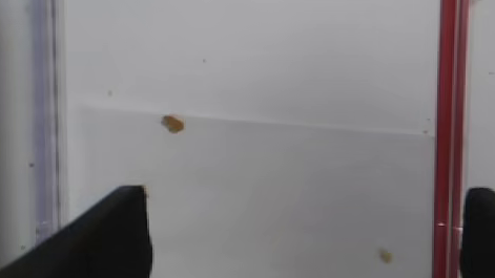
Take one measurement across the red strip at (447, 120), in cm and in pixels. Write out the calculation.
Actual size ≈ 1.0 cm
Edges: (437, 120), (463, 121)
Apparent size = √((463 − 437)² + (121 − 120)²) = 26 px
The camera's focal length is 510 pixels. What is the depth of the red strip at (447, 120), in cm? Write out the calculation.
Distance from the camera = focal length × actual size / apparent size = 510 × 1.0 / 26 = 19.6 cm
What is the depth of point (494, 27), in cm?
20.0
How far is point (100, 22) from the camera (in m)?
0.209
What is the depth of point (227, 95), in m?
0.208
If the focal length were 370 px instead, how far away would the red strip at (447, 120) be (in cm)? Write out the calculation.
Distance from the camera = focal length × actual size / apparent size = 370 × 1.0 / 26 = 14.2 cm
